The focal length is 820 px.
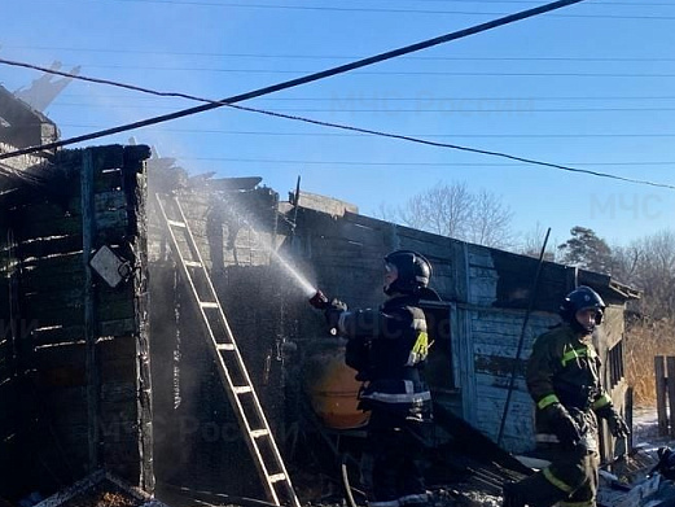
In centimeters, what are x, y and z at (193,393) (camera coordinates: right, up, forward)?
(-165, -161, 917)

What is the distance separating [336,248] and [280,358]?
2.53 metres

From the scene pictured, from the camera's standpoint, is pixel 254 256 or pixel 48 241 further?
pixel 254 256

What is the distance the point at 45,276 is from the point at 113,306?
0.77 meters

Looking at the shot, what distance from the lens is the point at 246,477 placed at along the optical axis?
890 cm

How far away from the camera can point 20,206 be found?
22.8ft

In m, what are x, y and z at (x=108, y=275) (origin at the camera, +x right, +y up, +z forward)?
(-1.89, -0.18, 6.57)

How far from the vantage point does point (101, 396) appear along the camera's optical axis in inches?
257

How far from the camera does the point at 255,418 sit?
9.22m

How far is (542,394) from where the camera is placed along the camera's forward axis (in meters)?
7.19

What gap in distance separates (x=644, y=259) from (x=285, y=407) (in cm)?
4393

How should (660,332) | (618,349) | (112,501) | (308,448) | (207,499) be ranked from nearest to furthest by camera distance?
(112,501) < (207,499) < (308,448) < (618,349) < (660,332)

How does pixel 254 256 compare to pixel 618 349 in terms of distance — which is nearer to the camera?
pixel 254 256

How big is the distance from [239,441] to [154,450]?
1020 mm

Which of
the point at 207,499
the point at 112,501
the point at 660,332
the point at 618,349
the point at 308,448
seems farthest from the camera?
the point at 660,332

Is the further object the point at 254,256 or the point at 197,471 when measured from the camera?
the point at 254,256

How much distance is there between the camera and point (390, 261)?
23.3 ft

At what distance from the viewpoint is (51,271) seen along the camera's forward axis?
22.5ft

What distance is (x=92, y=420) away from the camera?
643cm

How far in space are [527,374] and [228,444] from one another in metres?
3.45

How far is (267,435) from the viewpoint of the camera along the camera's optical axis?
28.9 feet

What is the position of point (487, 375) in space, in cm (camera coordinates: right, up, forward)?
(217, -180, 1220)

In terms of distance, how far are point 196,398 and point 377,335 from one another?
128 inches
